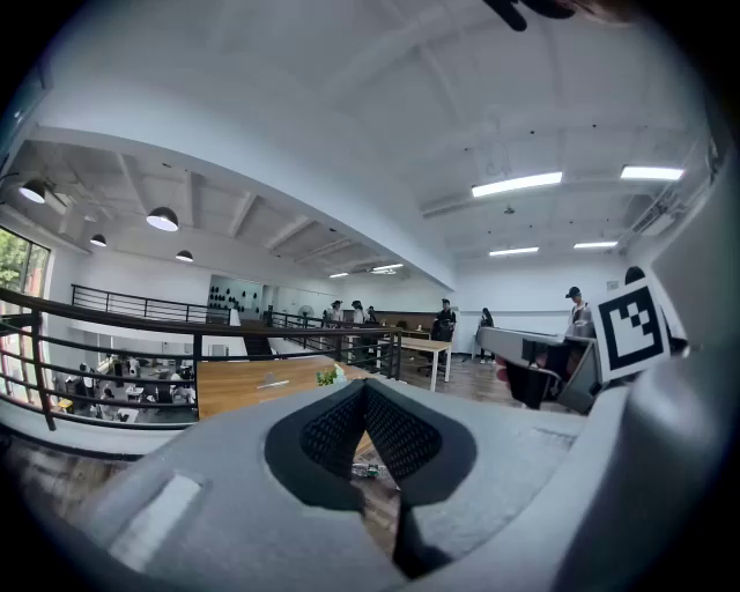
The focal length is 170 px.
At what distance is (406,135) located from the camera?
209.4cm

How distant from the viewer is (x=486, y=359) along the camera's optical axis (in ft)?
15.383

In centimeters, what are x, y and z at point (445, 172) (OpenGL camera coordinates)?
(143.3, 223.1, -268.8)

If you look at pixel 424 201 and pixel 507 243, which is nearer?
pixel 424 201

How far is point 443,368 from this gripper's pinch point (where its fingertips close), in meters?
4.390

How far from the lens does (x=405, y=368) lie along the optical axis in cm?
404.4

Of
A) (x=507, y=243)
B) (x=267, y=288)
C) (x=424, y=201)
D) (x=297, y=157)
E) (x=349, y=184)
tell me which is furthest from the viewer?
(x=267, y=288)

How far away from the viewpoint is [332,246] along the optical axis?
5986 mm

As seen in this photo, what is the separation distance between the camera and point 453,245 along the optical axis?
16.860 feet

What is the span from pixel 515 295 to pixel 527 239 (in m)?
1.785

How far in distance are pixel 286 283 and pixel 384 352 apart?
547.6 centimetres

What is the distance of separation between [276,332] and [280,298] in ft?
18.703

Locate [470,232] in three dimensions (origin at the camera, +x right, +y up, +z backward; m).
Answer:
(2.859, 1.706, -4.350)

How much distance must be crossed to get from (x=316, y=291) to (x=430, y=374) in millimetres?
5607

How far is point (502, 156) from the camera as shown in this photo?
2.033m

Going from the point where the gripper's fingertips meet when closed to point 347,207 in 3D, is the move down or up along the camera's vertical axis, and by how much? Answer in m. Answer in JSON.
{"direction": "up", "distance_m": 1.113}

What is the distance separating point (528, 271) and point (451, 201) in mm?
3823

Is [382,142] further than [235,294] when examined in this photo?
No

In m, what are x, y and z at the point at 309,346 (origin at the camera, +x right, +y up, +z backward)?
(-1.736, -1.562, -4.919)

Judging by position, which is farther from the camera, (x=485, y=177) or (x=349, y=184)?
(x=485, y=177)

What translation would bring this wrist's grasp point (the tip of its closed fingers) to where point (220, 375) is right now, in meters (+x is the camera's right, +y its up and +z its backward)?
(-0.834, -0.404, -0.644)

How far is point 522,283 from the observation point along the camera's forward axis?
4.558 m

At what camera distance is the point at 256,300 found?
6458 mm

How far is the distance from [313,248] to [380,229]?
4.650m

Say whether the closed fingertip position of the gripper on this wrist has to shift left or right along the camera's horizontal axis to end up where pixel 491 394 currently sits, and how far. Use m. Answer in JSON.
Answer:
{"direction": "right", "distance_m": 2.141}

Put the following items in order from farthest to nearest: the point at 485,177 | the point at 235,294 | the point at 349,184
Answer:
1. the point at 235,294
2. the point at 485,177
3. the point at 349,184

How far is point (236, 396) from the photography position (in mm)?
608
